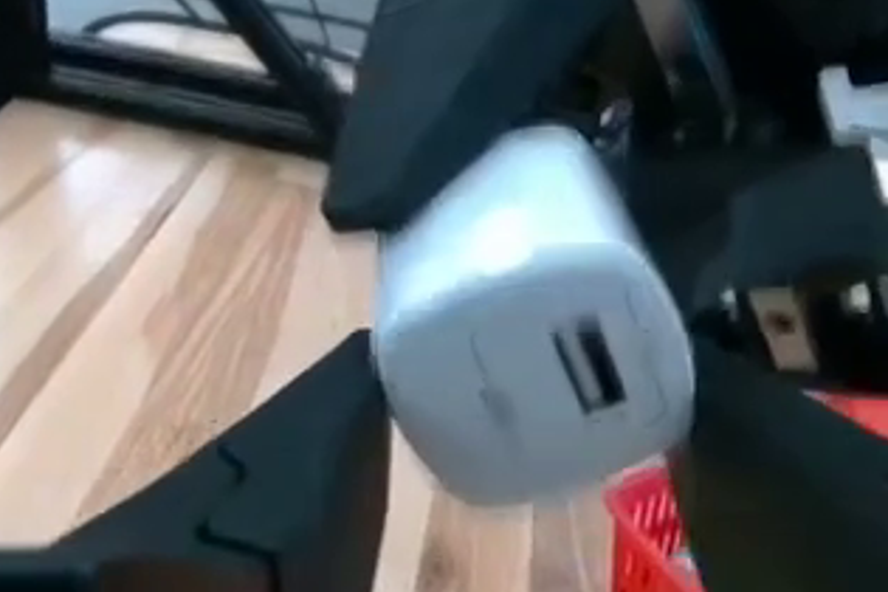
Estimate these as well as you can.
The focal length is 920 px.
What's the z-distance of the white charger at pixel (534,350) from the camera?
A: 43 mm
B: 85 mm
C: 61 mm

B: 85 mm

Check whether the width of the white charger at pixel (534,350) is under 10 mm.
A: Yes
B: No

B: No

